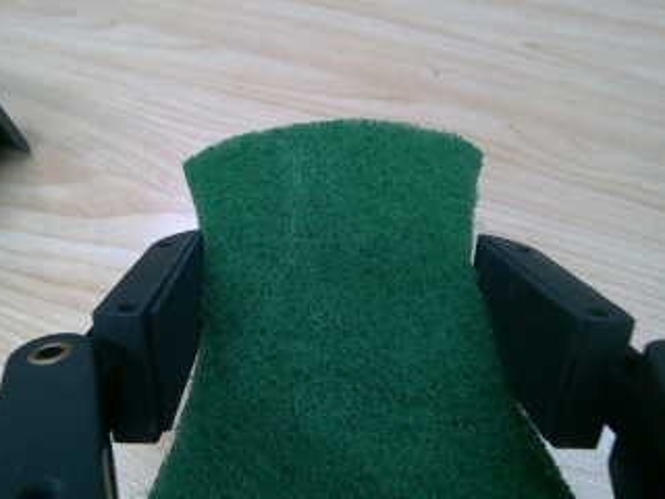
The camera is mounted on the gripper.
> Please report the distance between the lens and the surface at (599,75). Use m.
~0.228 meters.
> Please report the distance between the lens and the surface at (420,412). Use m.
~0.077 meters.
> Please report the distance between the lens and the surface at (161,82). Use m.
~0.225 meters.
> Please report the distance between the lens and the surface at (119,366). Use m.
~0.066 meters.
